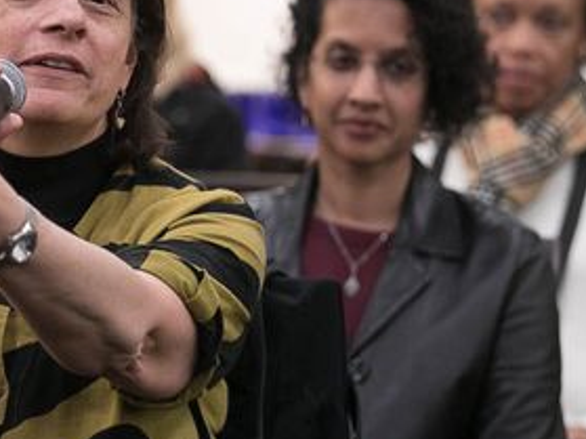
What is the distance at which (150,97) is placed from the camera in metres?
4.23

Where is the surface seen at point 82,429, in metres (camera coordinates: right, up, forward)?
(-0.21, -0.21, 3.80)

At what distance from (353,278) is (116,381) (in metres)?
1.82

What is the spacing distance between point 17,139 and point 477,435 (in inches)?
53.9

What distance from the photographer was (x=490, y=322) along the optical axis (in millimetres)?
5230

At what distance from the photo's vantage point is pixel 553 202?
6375 mm

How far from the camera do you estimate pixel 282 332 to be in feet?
13.8

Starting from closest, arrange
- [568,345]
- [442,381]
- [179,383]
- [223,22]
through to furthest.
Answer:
1. [179,383]
2. [442,381]
3. [568,345]
4. [223,22]

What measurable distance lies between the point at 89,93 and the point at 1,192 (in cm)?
62

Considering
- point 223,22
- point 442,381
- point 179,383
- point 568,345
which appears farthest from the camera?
point 223,22

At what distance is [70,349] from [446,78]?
7.17 feet

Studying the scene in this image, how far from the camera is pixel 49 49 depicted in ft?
13.1

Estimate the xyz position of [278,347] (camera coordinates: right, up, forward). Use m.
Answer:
(-0.02, -0.14, 4.20)

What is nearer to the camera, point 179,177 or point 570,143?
point 179,177

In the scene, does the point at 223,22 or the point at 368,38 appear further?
the point at 223,22

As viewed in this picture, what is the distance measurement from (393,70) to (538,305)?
584 millimetres

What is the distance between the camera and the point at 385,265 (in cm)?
542

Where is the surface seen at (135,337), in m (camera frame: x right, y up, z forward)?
(-0.15, -0.11, 3.61)

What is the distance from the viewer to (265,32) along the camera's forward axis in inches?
498

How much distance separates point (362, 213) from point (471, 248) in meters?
0.32

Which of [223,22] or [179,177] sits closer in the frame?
[179,177]

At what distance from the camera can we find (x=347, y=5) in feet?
18.8

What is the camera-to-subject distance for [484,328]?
5.22m
